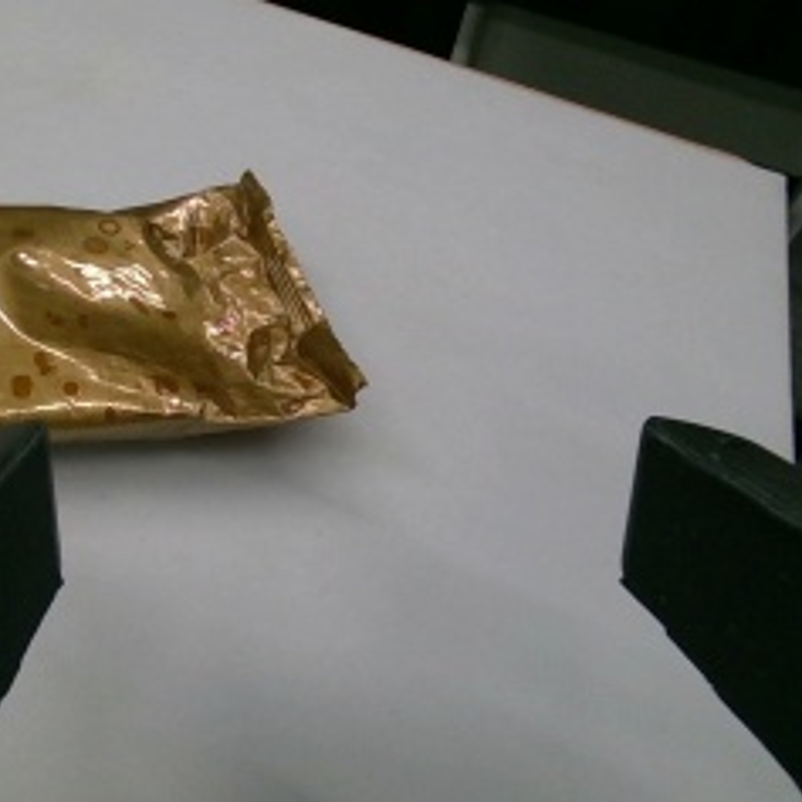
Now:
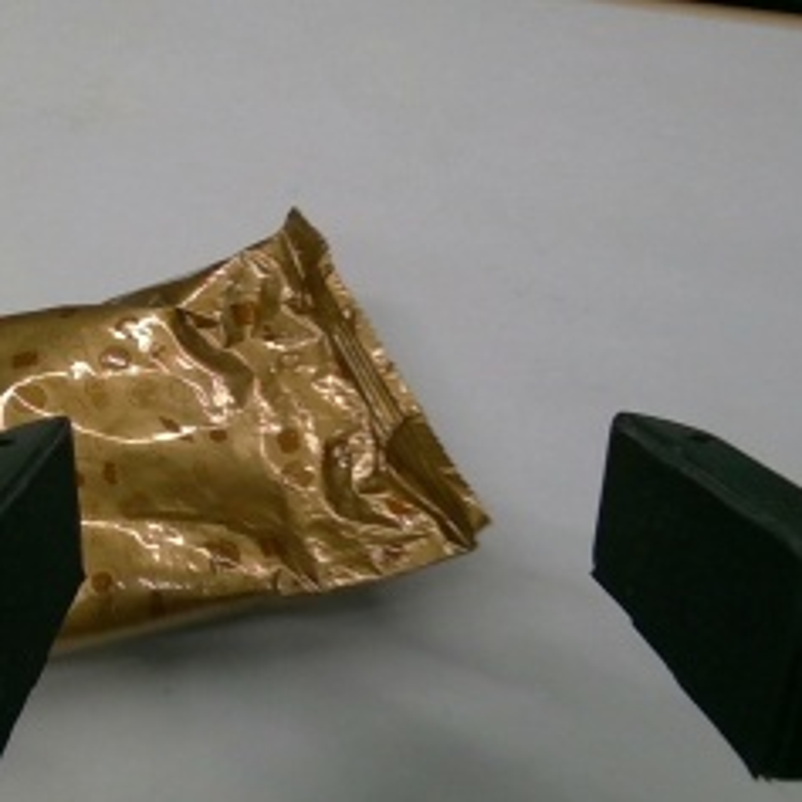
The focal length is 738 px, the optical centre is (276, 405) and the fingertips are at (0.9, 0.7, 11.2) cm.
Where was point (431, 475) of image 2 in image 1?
[329, 359]
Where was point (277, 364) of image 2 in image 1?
[221, 273]
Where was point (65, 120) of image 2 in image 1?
[56, 90]
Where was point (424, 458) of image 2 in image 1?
[325, 348]
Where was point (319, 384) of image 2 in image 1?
[253, 289]
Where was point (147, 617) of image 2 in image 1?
[101, 422]
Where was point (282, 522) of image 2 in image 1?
[212, 378]
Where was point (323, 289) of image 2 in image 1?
[263, 231]
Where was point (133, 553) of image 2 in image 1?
[97, 375]
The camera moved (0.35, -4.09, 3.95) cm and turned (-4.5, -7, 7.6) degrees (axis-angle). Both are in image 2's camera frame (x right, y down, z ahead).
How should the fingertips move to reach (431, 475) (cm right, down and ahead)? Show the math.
Same point in image 1: (329, 359)
Lens distortion: small
With the camera's turn undone = (329, 359) rotated by (4.5, 7, -7.6) degrees = (411, 286)
Parallax in y = 286 − 475 = -189 px
Pixels from centre = 286 − 405 = -119 px
Depth = (focal length × move down − pixels from centre × move ahead) / parallax = (738 × (-4.09) − (-119) × 3.95) / (-189) = (-3018.42 − (-470.05)) / (-189) = -2548.37 / (-189) = 13.5 cm
Right of the camera = (x − centre x) × depth / focal length = (431 − 276) × 13.5 / 738 = 2.8 cm
Down from the camera = (y − centre y) × depth / focal length = (475 − 405) × 13.5 / 738 = 1.3 cm
From the fingertips = (right, down, depth) − fingertips = (2.8, 1.3, 13.5) − (0.9, 0.7, 11.2) = (1.9, 0.6, 2.3) cm
Is that point where the fingertips would close? no
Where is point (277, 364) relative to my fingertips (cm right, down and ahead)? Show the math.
Same point in image 1: (221, 273)
Lens distortion: small
With the camera's turn undone = (221, 273) rotated by (4.5, 7, -7.6) degrees = (290, 215)
Parallax in y = 215 − 364 = -149 px
Pixels from centre = 215 − 405 = -190 px
Depth = (focal length × move down − pixels from centre × move ahead) / parallax = (738 × (-4.09) − (-190) × 3.95) / (-149) = (-3018.42 − (-750.5)) / (-149) = -2267.92 / (-149) = 15.2 cm
Right of the camera = (x − centre x) × depth / focal length = (277 − 276) × 15.2 / 738 = 0.0 cm
Down from the camera = (y − centre y) × depth / focal length = (364 − 405) × 15.2 / 738 = -0.8 cm
From the fingertips = (right, down, depth) − fingertips = (0.0, -0.8, 15.2) − (0.9, 0.7, 11.2) = (-0.9, -1.5, 4.0) cm
Is that point where the fingertips would close? no
